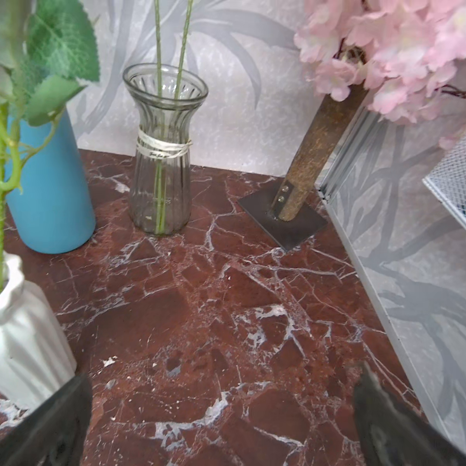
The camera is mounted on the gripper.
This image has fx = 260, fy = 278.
Quick sanity check: is the white vase seen at (8, 340) closer than 300 millimetres to the end effector tips? (yes/no)
Yes

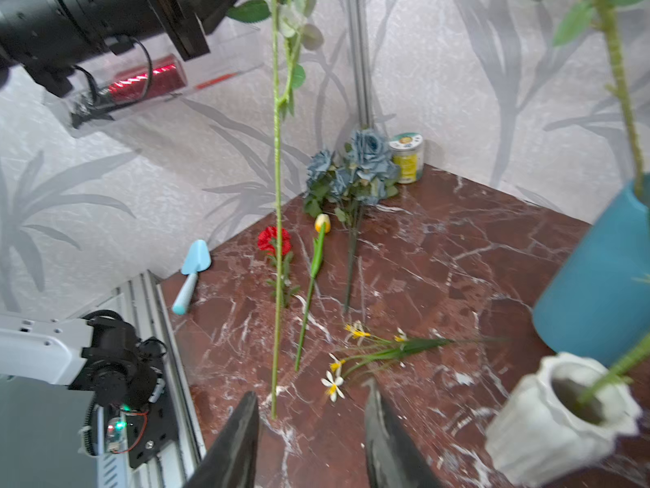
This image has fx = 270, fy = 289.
Quick sanity check: is the stem seen at (607, 17) closer than 500 millimetres to the end effector tips? (yes/no)
Yes

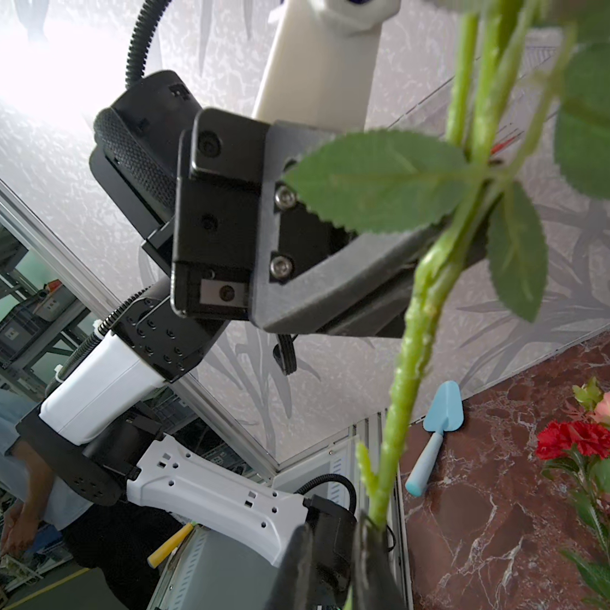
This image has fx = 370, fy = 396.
Quick sanity check: is the green stem seen at (452, 117) closer than 200 millimetres to the end effector tips? (yes/no)
Yes

